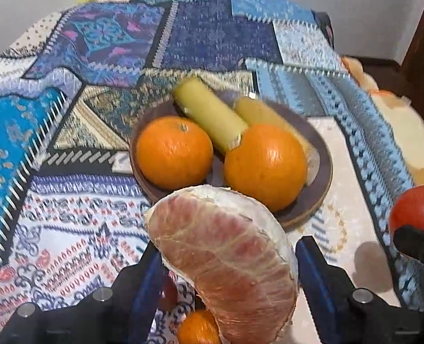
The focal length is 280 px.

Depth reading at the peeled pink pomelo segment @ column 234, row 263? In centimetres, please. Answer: About 9.8 centimeters
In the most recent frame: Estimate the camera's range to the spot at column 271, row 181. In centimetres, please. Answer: About 18.7 centimeters
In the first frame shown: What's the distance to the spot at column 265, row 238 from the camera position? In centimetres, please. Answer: About 9.5 centimeters
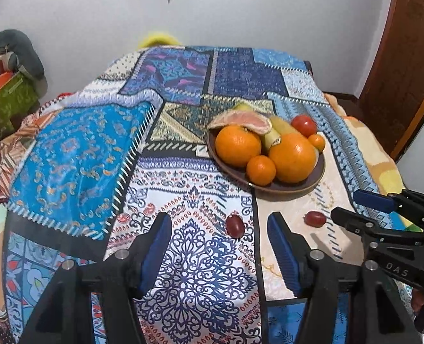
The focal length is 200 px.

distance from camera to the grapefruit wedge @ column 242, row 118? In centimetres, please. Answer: About 26.6 centimeters
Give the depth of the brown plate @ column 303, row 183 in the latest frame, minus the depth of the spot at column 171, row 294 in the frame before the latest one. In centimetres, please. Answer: 8.4 centimeters
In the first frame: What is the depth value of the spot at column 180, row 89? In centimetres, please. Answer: About 27.7 centimeters
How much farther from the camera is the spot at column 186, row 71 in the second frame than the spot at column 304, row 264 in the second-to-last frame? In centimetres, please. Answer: 36.3 centimeters
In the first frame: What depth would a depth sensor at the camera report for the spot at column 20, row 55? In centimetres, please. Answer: About 35.3 centimeters
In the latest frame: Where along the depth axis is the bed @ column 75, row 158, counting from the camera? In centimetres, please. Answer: About 23.7 centimeters
